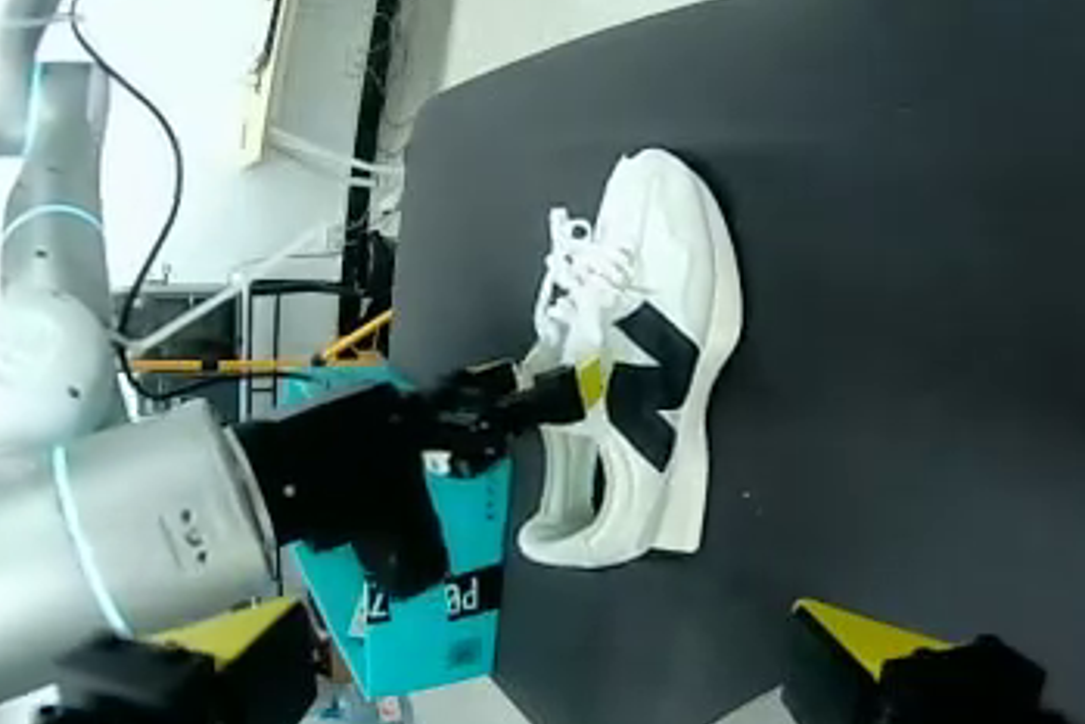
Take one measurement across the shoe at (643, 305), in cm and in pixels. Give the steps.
Physical span ≈ 27.7 cm
Edges: (617, 562), (660, 151)
Span in pixels = √((660 - 617)² + (562 - 151)²) = 413 px
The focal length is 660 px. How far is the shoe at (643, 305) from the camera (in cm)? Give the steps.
Distance = focal length · physical span / span in pixels = 660 · 27.7 / 413 = 44.3 cm
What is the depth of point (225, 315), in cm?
272.8
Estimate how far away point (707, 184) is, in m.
0.436
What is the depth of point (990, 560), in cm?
27.3
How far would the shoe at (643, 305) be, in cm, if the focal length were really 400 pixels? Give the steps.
Distance = focal length · physical span / span in pixels = 400 · 27.7 / 413 = 26.8 cm
